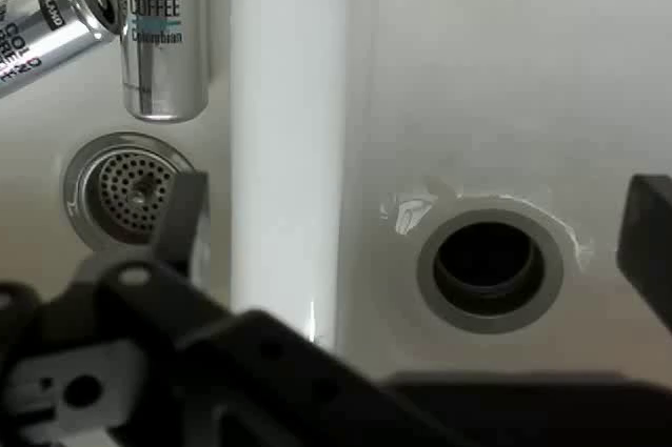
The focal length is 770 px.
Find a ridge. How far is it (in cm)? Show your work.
Pixel: (289, 54)
Edges: (231, 40), (346, 43)
Span in the image = sqrt((346 - 231)^2 + (43 - 40)^2) = 115 px
Real span: about 4.9 cm
Depth = focal length * real span / span in the image = 770 * 4.9 / 115 = 32.8 cm
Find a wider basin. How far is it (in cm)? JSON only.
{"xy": [640, 0], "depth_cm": 54.0}
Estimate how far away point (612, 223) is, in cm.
60.5
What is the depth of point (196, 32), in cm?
49.4
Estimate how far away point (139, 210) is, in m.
0.604
